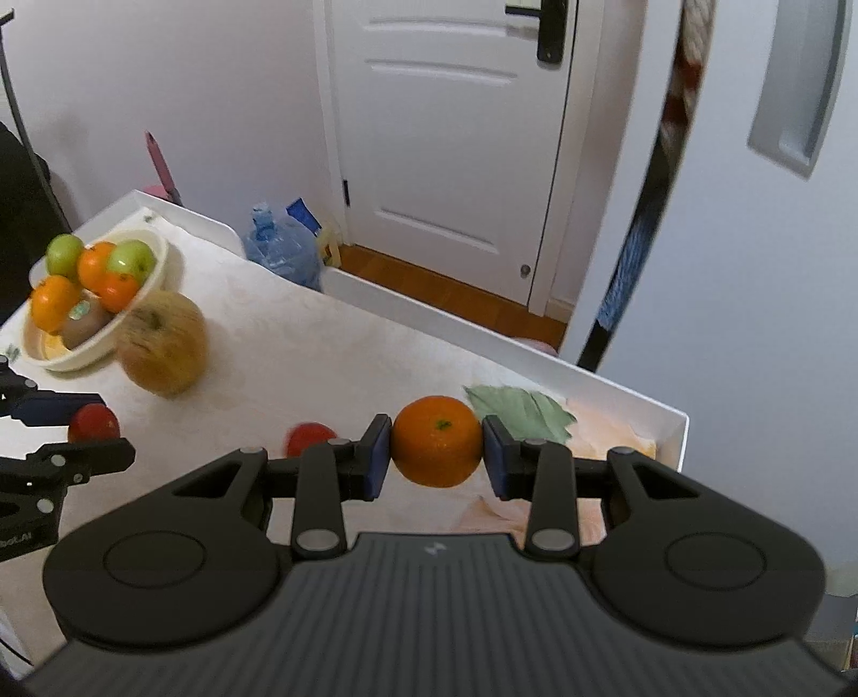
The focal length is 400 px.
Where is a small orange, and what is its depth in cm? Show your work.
Position in the image: (436, 439)
Endpoints: (437, 396), (437, 487)
Apparent span = 487 − 396 = 91 px
Physical span ≈ 3.1 cm
Distance from the camera = focal length × physical span ÷ apparent span = 400 × 3.1 ÷ 91 = 13.6 cm
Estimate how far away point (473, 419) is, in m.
0.134
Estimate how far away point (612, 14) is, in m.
0.629
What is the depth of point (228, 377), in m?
0.260
